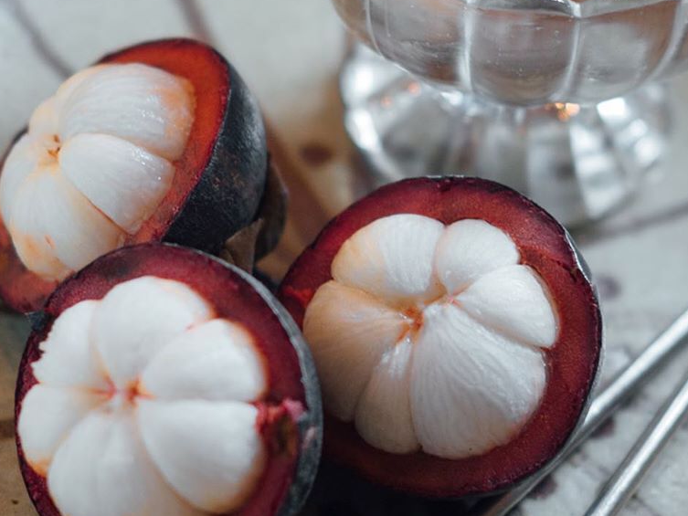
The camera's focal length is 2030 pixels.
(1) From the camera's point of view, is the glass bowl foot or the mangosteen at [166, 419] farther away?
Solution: the glass bowl foot
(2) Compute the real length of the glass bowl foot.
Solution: about 0.064 m
